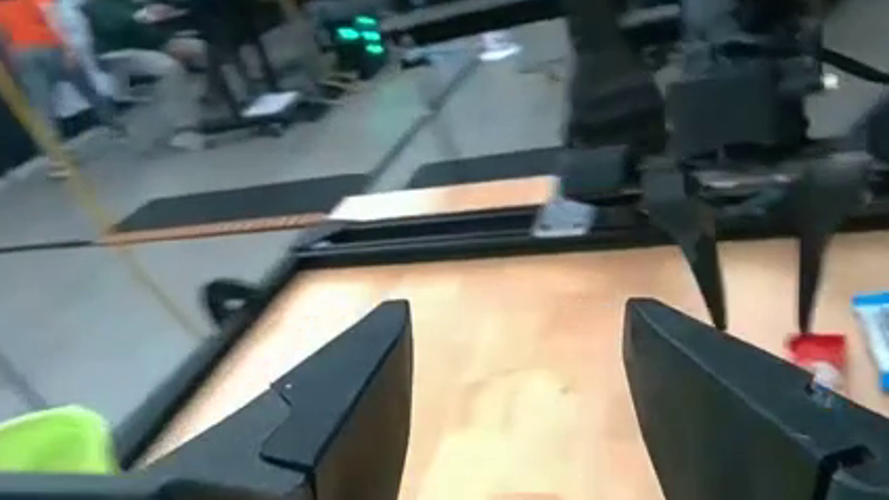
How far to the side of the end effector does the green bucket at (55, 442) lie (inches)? 10.5 inches left
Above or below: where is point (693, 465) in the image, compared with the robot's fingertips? below
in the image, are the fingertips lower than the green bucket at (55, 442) no
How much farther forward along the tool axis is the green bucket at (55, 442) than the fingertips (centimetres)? about 26.0 centimetres
